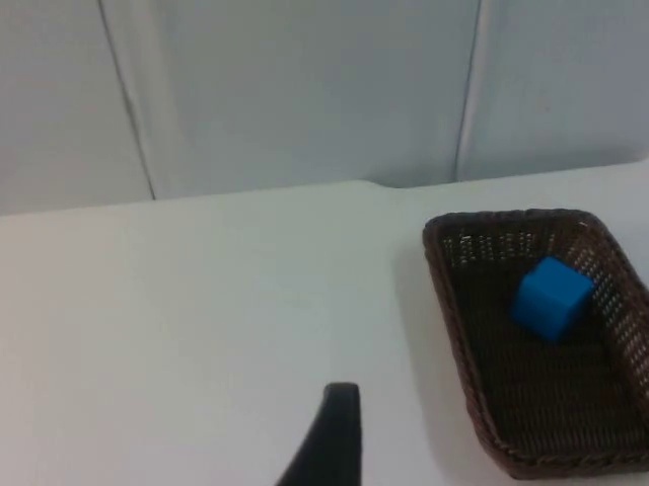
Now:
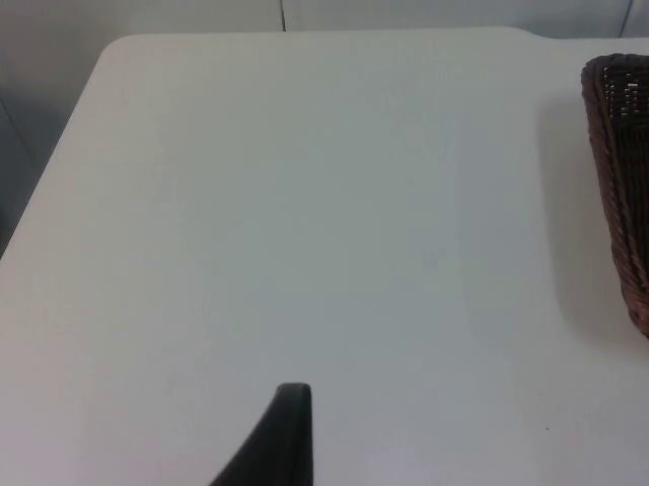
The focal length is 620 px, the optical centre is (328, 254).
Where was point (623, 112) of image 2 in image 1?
[462, 260]
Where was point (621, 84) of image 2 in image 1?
[456, 238]
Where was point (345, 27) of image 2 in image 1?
[212, 192]
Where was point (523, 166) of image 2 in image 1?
[386, 317]
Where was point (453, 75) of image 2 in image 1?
[316, 232]
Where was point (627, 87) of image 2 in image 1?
[462, 240]
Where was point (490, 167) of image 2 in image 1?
[358, 322]
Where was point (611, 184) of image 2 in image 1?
[458, 344]
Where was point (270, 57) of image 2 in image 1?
[142, 228]
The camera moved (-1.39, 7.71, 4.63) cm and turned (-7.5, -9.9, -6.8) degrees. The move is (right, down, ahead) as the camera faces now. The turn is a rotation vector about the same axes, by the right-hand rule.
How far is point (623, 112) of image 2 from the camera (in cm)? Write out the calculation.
Same point in image 1: (462, 260)
Lens distortion: small
Without the rotation = (462, 260) rotated by (7.5, 9.9, 6.8) degrees = (584, 200)
Shift in y = 200 - 112 = 88 px
Pixels from centre = 200 - 254 = -54 px
Depth = (focal length * move down - pixels from centre * move ahead) / shift = (620 * 7.71 - (-54) * 4.63) / 88 = (4780.2 - (-250.02)) / 88 = 5030.22 / 88 = 57.2 cm
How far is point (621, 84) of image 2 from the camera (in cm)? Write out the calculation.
Same point in image 1: (456, 238)
Lens distortion: small
Without the rotation = (456, 238) rotated by (7.5, 9.9, 6.8) degrees = (581, 176)
Shift in y = 176 - 84 = 92 px
Pixels from centre = 176 - 254 = -78 px
Depth = (focal length * move down - pixels from centre * move ahead) / shift = (620 * 7.71 - (-78) * 4.63) / 92 = (4780.2 - (-361.14)) / 92 = 5141.34 / 92 = 55.9 cm
